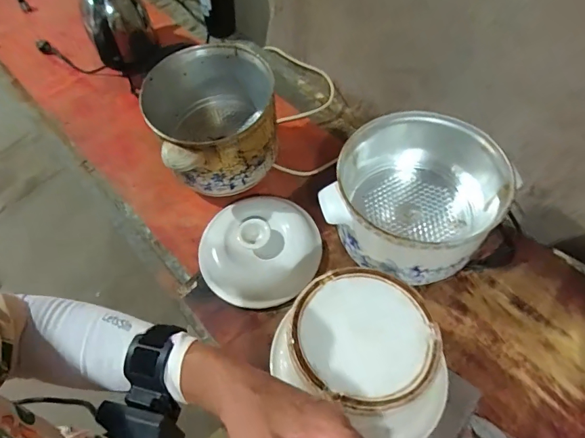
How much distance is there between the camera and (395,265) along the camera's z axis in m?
0.59

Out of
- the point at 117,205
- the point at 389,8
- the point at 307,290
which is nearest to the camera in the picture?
the point at 307,290

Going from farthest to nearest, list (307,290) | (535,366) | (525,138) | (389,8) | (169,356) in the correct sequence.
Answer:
(389,8), (525,138), (535,366), (307,290), (169,356)

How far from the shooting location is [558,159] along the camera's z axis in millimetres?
690

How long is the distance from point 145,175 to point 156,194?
0.157ft

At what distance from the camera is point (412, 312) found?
1.606ft

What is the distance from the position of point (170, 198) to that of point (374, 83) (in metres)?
0.55

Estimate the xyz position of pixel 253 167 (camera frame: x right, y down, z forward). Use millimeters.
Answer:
(-73, -95, 730)

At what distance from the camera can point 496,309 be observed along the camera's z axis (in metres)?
0.63

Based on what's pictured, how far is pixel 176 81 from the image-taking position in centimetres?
79.6

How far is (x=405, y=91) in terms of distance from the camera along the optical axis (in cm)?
92.6

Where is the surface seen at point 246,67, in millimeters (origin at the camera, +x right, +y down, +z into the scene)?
(-91, -297, 781)

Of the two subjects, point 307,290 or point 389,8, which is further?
point 389,8

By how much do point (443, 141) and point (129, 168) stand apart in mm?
610

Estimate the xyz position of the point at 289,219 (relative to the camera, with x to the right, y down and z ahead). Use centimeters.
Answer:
(-0.7, 0.0, 70.0)

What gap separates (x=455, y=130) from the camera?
639 mm

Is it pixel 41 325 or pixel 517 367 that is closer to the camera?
pixel 41 325

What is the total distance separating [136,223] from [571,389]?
2.530 ft

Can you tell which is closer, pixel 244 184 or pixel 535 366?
pixel 535 366

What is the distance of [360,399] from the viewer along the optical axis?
436 millimetres

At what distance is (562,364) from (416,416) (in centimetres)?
22.8

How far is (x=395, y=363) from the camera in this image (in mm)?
455

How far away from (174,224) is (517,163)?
0.64 meters
